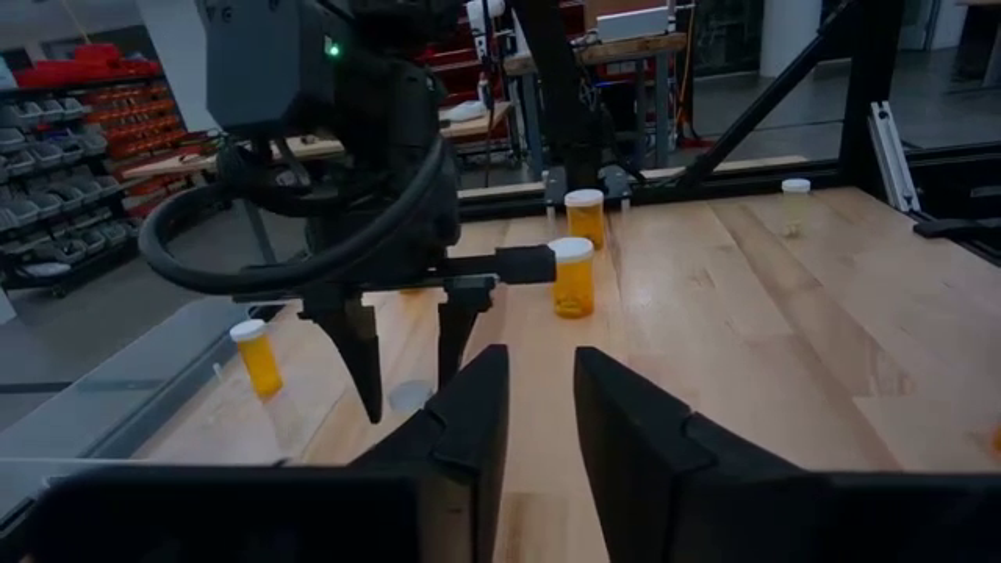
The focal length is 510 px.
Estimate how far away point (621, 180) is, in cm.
74.2
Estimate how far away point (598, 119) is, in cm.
67.9
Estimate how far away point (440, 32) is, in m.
0.276
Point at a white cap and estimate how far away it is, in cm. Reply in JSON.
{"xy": [574, 249], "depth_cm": 45.9}
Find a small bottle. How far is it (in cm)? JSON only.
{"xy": [247, 333], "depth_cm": 40.2}
